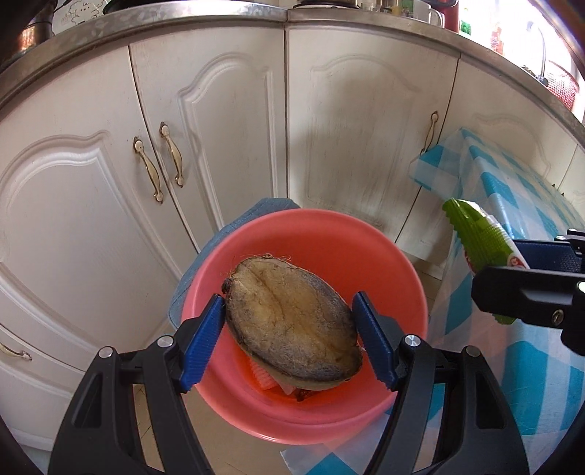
Report the depth value at the brown husk at (292, 325). Reply in plain English.
The estimated depth of the brown husk at (292, 325) from the camera is 4.2 in.
Report the depth value at the surface at (130, 149). Reply in plain English.
The estimated depth of the surface at (130, 149) from the camera is 10.2 in.
Report the depth value at the surface at (332, 348). Reply in plain English.
The estimated depth of the surface at (332, 348) from the camera is 3.9 in.
Report the depth value at the surface at (299, 370). Reply in plain English.
The estimated depth of the surface at (299, 370) from the camera is 3.5 in.
Report the depth value at the surface at (135, 297). Reply in plain English.
The estimated depth of the surface at (135, 297) from the camera is 14.5 in.
Report the depth value at the surface at (419, 240). Reply in plain English.
The estimated depth of the surface at (419, 240) from the camera is 25.5 in.
For my depth test, please say which of the surface at (349, 279) and the surface at (291, 213) is the farther object. Reply in plain English.
For the surface at (349, 279) versus the surface at (291, 213), the deeper object is the surface at (349, 279).
Estimate the real-world distance between the surface at (135, 297) and the brown husk at (292, 325). Reply in plain English.
As the crow flies, the surface at (135, 297) to the brown husk at (292, 325) is 16.4 in.
